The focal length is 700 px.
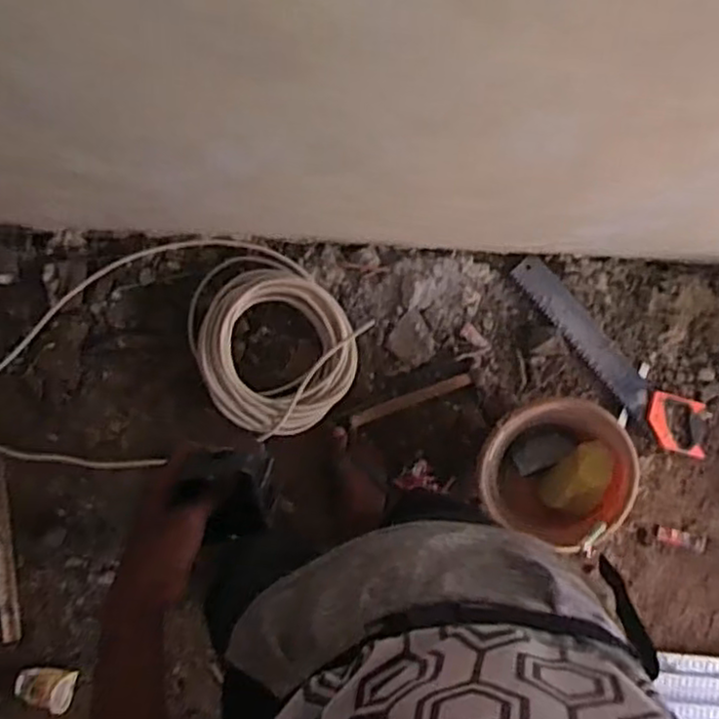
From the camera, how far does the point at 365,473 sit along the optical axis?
1390mm

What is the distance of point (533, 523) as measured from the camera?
134.6cm

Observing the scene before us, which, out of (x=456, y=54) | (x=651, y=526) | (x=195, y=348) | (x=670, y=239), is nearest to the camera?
(x=456, y=54)

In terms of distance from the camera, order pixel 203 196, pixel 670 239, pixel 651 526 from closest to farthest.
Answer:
pixel 203 196, pixel 670 239, pixel 651 526

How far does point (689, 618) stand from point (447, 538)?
3.854 feet

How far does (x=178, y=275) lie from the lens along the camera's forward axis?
1.38m

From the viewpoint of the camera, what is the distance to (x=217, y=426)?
4.542ft

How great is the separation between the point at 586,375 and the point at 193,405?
80.5 centimetres

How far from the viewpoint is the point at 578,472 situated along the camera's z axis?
125.7 cm

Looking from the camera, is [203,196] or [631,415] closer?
[203,196]

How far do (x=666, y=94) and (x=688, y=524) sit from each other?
121.5cm

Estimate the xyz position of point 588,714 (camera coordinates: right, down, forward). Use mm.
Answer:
(121, 186, 369)

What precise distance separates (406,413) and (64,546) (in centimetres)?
68.2

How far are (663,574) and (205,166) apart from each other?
1299 millimetres

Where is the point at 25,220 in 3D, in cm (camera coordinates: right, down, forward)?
(-56.7, -23.8, 122.6)

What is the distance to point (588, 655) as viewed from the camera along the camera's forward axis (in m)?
0.46

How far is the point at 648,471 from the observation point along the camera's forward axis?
1.53 m

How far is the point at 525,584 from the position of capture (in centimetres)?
54.5

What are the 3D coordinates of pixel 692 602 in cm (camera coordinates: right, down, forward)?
(73.6, 53.5, 153.3)

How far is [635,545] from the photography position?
5.007 ft

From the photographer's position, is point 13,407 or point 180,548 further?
point 13,407

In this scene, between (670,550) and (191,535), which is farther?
(670,550)

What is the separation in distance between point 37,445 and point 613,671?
1.18m
